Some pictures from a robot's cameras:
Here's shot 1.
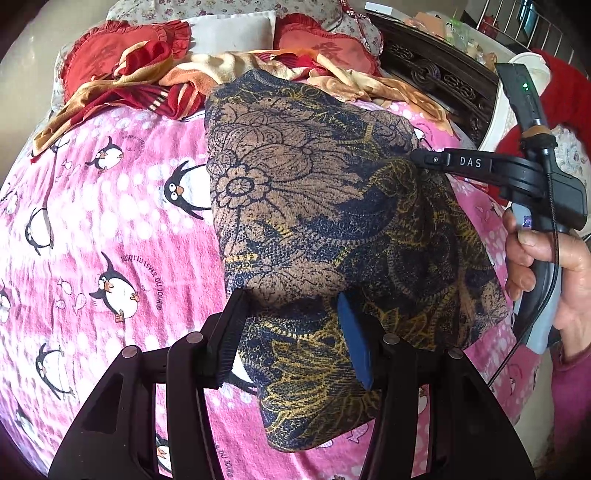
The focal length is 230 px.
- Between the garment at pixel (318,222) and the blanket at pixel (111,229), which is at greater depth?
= blanket
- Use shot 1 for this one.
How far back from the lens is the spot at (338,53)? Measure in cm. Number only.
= 55.7
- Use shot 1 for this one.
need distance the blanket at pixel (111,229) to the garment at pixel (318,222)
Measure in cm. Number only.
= 16.7
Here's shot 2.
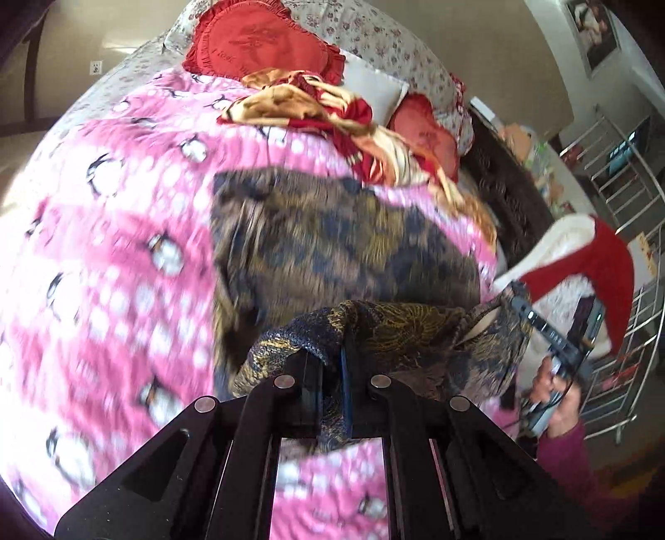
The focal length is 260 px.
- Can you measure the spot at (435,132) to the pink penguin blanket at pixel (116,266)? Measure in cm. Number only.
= 107.3
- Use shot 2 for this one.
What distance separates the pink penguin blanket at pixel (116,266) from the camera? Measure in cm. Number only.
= 16.4
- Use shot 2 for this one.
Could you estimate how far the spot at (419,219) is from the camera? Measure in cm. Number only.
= 39.5
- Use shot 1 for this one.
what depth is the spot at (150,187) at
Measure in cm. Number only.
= 15.8
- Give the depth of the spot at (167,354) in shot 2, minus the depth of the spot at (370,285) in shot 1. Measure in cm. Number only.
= 5.8
